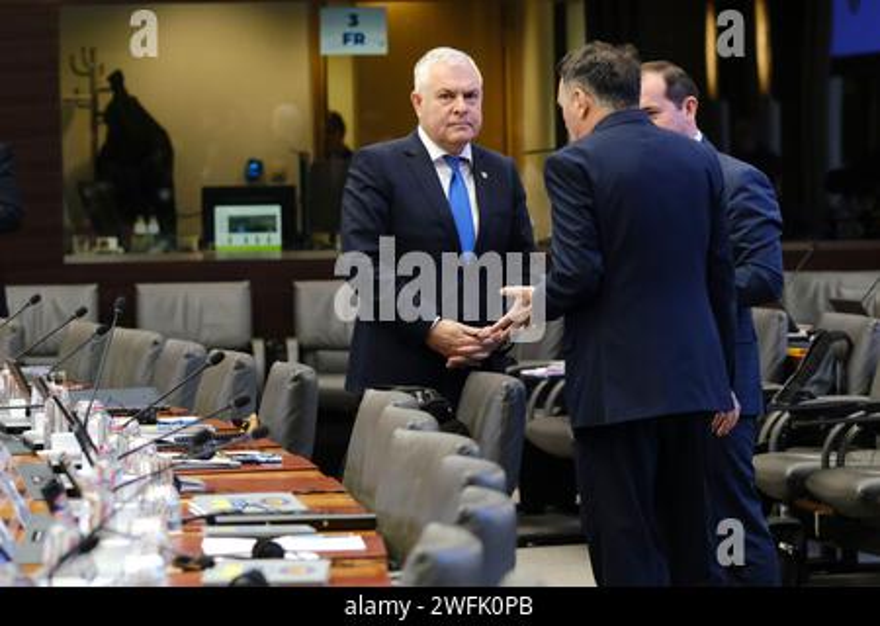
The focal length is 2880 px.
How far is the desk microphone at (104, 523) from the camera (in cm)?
501.5
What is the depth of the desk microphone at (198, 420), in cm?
669.5
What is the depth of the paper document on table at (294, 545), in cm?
557.8
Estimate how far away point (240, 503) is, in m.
6.331
